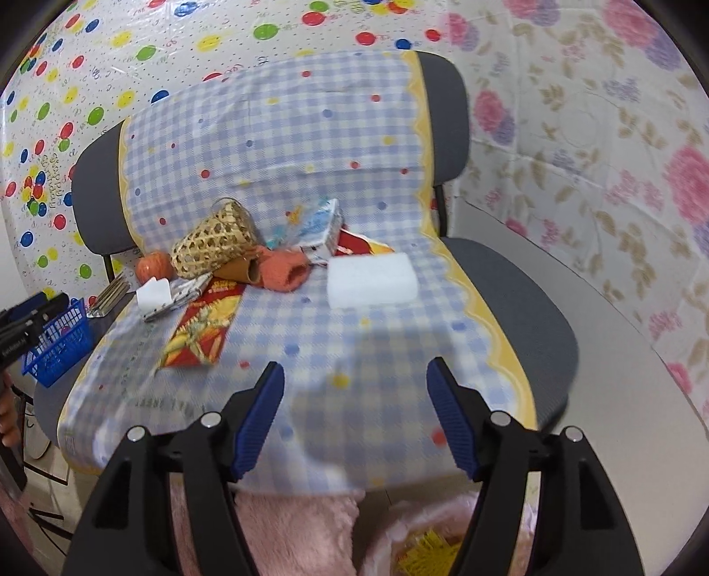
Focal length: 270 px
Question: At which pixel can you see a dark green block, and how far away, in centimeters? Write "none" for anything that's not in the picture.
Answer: none

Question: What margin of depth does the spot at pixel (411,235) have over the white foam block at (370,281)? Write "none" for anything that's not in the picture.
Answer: 15.4 cm

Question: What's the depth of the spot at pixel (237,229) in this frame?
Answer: 35.1 cm

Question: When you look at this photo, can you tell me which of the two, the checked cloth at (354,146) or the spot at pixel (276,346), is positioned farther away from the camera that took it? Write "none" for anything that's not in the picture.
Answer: the checked cloth at (354,146)

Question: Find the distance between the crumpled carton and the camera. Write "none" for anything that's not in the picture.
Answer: 37.2 cm

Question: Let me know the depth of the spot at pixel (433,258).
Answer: 38.2 cm

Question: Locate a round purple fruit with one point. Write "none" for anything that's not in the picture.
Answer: none

